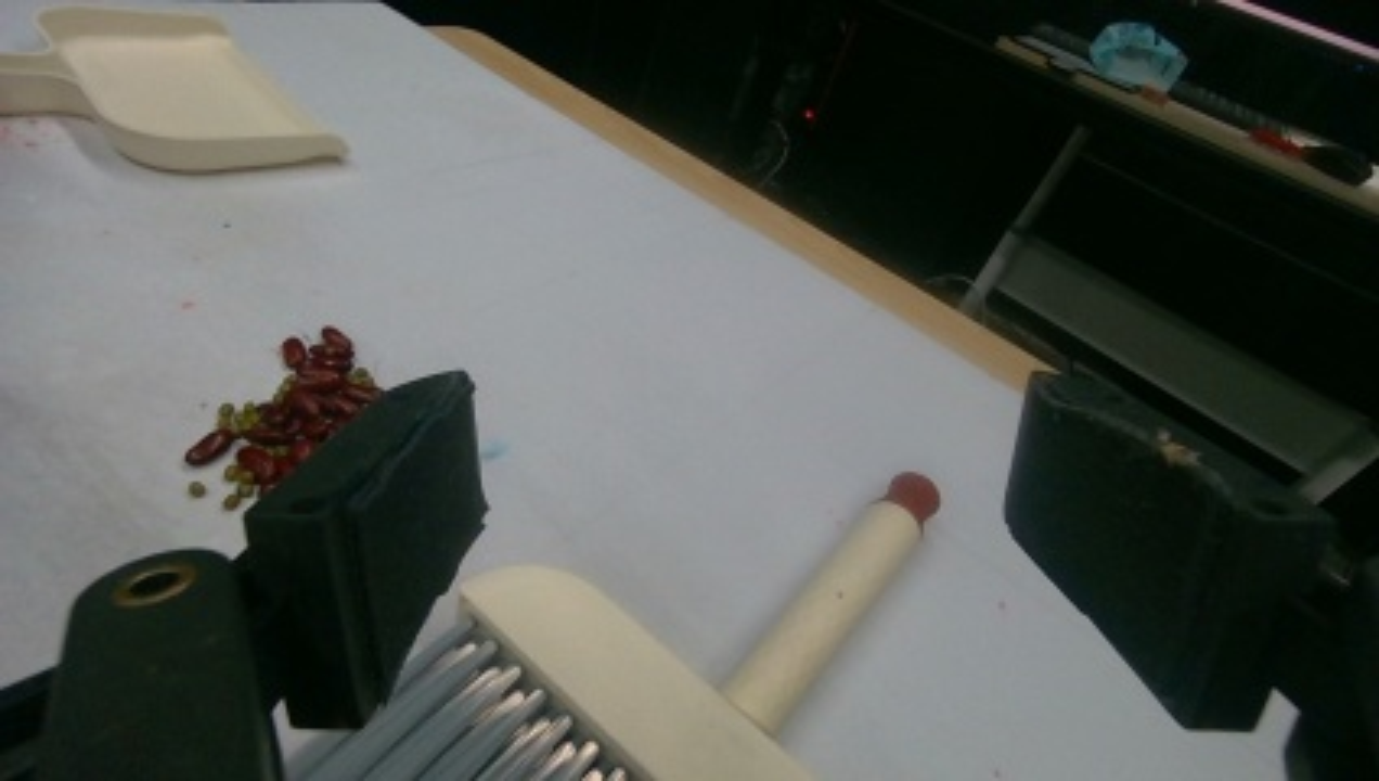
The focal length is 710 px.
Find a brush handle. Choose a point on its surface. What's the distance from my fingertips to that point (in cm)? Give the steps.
Where the fingertips would meet: pixel (744, 431), depth ≈ 11.2 cm
Brush handle: pixel (772, 678), depth ≈ 21.3 cm
Forward = object depth - fingertip depth = 21.3 - 11.2 = 10.1 cm
Right of the fingertips ≈ 1.7 cm
Down from the fingertips ≈ 8.0 cm
Total distance = sqrt(forward^2 + right^2 + down^2) = sqrt(10.1^2 + 1.7^2 + 8.0^2) = 13.0 cm
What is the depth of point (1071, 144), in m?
1.434
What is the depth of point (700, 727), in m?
0.184
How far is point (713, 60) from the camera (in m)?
1.573
